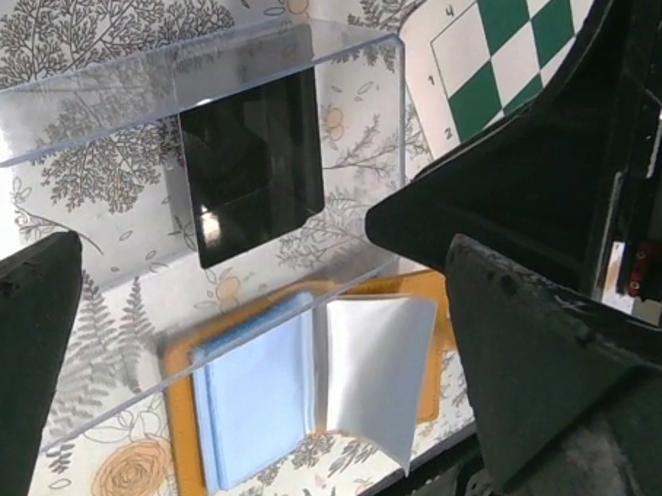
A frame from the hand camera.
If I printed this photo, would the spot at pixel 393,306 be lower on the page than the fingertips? yes
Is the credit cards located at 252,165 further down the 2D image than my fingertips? no
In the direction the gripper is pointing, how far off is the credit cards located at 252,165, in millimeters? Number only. 80
